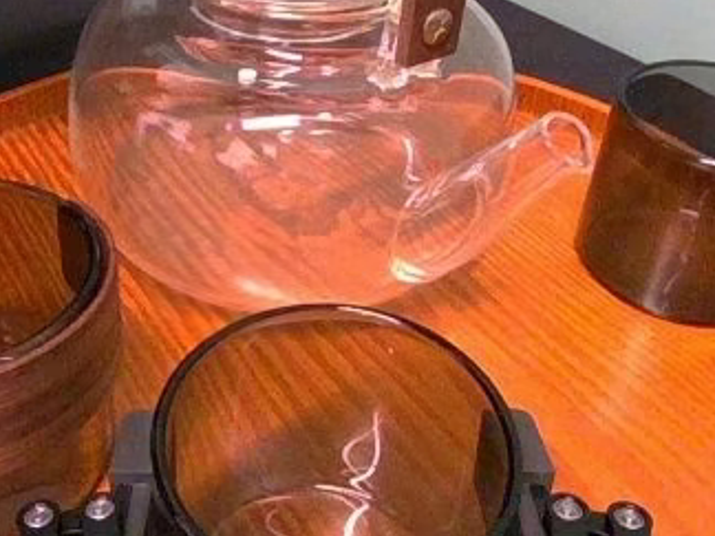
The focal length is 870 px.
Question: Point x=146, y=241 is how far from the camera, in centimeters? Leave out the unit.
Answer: 24.6

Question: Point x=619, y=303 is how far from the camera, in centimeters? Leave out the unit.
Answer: 28.5

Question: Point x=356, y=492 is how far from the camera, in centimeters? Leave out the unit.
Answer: 20.2

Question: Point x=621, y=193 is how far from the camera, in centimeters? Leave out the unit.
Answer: 27.5

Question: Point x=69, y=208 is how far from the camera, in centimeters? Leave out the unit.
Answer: 20.3

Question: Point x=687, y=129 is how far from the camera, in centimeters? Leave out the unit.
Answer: 29.0

